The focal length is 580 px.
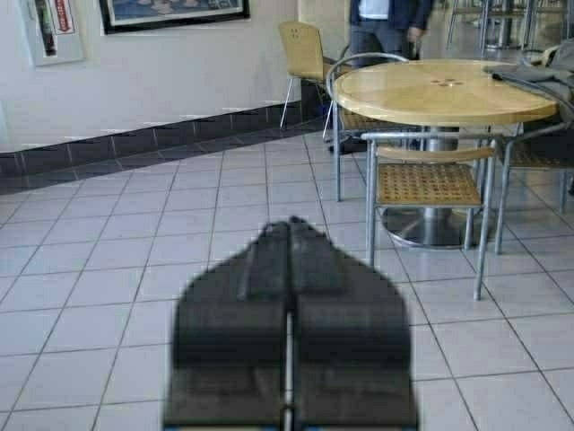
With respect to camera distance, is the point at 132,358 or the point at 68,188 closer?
the point at 132,358

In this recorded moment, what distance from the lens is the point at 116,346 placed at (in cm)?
188.8

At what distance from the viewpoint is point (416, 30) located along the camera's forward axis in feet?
9.343

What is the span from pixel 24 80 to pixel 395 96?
2085 mm

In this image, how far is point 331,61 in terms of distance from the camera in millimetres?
3531

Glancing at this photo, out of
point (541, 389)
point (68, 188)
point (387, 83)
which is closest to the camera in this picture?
point (541, 389)

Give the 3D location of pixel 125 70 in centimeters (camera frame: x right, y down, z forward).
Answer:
(-104.0, -71.6, 321.8)

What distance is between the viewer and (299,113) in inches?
145.96

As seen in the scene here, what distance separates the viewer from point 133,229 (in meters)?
2.604

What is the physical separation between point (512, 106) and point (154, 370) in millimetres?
1417

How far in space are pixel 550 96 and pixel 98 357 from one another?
1.724 m

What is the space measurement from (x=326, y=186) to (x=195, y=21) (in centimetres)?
125.2

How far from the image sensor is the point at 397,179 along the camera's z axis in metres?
2.048

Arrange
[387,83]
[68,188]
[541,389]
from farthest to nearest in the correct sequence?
[68,188] > [387,83] > [541,389]

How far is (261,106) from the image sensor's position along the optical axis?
359.0 cm

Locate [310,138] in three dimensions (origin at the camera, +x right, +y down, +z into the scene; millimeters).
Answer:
(-6, -361, 3481)

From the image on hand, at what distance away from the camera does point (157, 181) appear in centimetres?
305.9

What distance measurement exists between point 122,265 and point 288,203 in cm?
80.4

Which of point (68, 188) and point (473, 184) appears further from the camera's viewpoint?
point (68, 188)

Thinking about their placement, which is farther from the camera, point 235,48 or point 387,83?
point 235,48

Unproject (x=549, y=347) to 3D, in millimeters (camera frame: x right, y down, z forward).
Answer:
(725, 453, 1756)

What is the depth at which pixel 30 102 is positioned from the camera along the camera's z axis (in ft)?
10.187

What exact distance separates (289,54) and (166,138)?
2.894 feet
